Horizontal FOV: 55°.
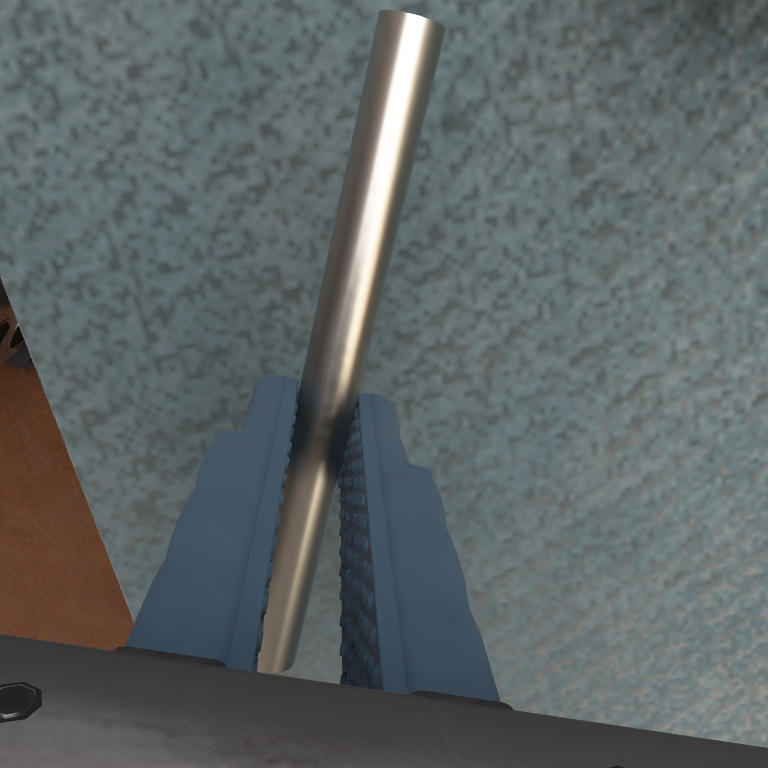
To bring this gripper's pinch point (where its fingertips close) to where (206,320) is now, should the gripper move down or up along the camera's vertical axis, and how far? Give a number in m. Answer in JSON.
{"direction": "up", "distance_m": 0.033}

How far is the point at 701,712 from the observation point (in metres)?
0.323

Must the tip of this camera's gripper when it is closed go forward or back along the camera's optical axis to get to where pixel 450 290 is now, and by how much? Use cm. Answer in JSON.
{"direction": "forward", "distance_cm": 4.7}

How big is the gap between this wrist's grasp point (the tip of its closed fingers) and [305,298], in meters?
0.061

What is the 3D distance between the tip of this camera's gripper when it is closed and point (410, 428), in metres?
0.069

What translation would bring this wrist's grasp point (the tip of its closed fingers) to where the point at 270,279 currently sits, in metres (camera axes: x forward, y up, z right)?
(0.041, 0.047, -0.021)

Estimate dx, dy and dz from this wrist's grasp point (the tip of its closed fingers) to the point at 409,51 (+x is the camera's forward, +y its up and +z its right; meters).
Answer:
(-0.043, 0.086, 0.024)

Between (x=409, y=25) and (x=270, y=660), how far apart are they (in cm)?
17.3

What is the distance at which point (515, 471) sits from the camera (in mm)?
278

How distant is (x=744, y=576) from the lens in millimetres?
301

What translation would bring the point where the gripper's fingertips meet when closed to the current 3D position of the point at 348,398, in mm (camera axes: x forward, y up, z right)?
(-16, 8, 9)

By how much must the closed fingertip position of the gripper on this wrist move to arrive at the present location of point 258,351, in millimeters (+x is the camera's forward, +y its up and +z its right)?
(49, 23, -26)

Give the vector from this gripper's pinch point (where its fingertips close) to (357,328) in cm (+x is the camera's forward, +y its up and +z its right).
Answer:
(-2.3, 2.5, 1.1)

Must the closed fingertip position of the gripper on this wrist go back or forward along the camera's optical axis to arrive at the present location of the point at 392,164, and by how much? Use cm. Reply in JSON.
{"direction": "back", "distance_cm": 3.5}

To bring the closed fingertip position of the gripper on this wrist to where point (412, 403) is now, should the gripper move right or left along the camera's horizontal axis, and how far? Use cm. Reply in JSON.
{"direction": "right", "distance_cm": 2.9}

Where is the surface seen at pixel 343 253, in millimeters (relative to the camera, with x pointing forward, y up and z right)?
(179, 32, -10)

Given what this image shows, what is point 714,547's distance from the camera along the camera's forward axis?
0.970 ft

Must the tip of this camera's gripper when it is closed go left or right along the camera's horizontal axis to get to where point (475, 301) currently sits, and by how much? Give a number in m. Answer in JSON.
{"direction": "right", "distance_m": 0.050}
